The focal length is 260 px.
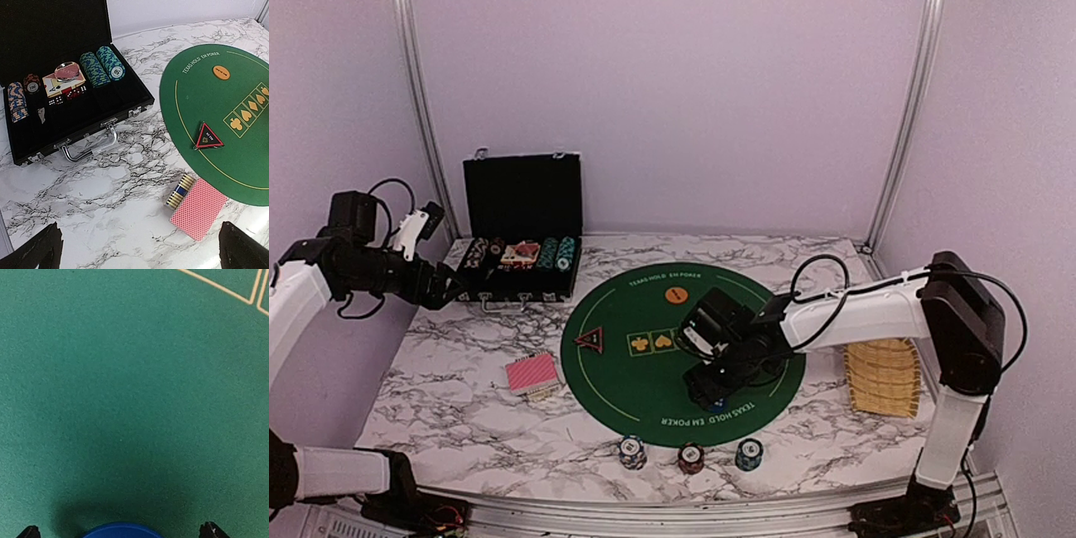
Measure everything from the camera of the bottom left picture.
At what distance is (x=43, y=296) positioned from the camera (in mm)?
98

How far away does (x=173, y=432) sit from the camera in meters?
0.102

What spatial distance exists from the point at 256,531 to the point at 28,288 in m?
0.153

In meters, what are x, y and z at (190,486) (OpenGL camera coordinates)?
(0.024, -0.034, -0.103)

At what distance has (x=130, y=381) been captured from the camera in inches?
3.96

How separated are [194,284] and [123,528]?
0.349ft

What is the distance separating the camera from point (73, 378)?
3.91 inches

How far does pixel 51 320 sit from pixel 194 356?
0.060 m

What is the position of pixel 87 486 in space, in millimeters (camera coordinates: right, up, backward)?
(-19, -34, -101)

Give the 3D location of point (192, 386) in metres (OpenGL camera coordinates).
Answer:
(0.023, 0.007, -0.102)

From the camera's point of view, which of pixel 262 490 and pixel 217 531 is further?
pixel 262 490

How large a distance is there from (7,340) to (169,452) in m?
0.082

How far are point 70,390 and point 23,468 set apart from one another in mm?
39

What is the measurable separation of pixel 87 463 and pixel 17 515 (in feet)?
0.138

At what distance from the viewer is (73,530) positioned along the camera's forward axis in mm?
101

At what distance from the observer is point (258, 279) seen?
102 millimetres

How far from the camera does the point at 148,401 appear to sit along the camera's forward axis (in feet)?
0.332

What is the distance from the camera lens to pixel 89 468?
10.1 cm

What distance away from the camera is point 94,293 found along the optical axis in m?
0.099
